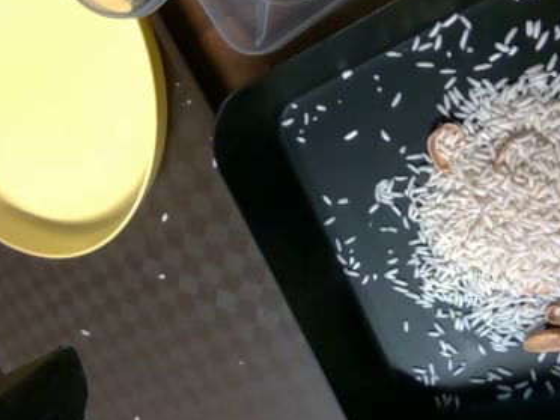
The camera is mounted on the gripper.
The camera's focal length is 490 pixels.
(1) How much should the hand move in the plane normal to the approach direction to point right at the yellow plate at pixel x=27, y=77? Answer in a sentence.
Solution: It's 162 millimetres left and 28 millimetres up in the gripper's frame.
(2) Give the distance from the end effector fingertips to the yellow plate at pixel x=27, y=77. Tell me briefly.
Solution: 259 millimetres away.
